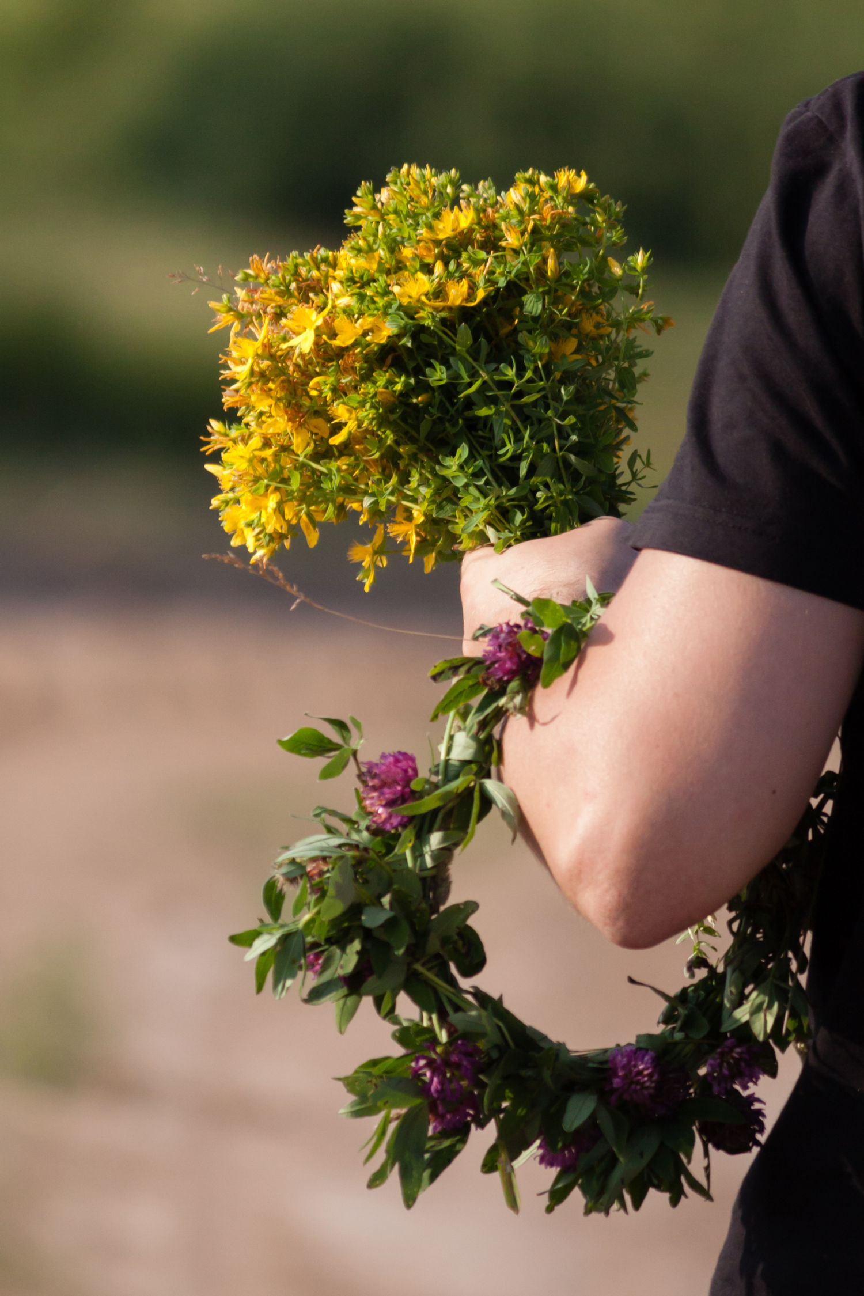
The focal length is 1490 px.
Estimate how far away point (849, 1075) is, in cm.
45.0
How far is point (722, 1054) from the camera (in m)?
0.515
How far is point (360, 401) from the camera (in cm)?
54.9
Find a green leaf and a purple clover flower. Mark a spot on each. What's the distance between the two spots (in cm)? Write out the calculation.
Green leaf: pixel (411, 1151), depth ≈ 47.8 cm
Purple clover flower: pixel (450, 1084), depth ≈ 47.7 cm
Gap in the image plane ≈ 2.5 cm
Depth gap = 47.8 - 47.7 = 0.1 cm
Total distance = √(gap in the image plane² + depth gap²) = √(2.5² + 0.1²) = 2.5 cm
